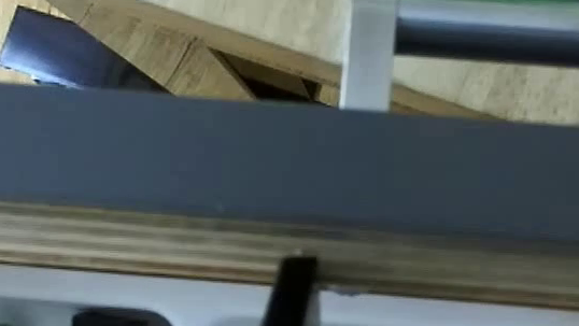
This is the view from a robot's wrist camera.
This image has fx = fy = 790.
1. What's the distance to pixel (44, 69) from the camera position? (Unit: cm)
98.7 cm
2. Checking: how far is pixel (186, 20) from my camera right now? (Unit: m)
0.294 m
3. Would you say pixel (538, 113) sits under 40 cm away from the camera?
Yes
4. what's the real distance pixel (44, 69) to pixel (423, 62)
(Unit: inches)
31.0 in
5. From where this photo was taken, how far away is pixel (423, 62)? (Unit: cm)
27.9 cm
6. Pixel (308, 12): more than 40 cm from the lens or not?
No
